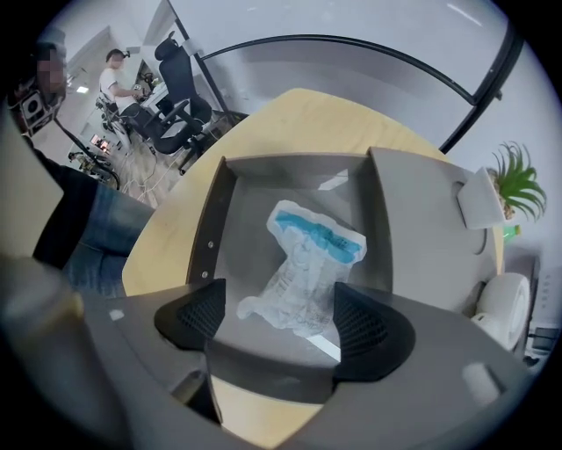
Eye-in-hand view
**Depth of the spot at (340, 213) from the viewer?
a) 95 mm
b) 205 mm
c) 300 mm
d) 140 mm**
d) 140 mm

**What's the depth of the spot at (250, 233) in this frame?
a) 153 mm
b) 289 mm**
a) 153 mm

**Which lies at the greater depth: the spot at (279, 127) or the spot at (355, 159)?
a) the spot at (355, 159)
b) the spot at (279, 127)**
b) the spot at (279, 127)

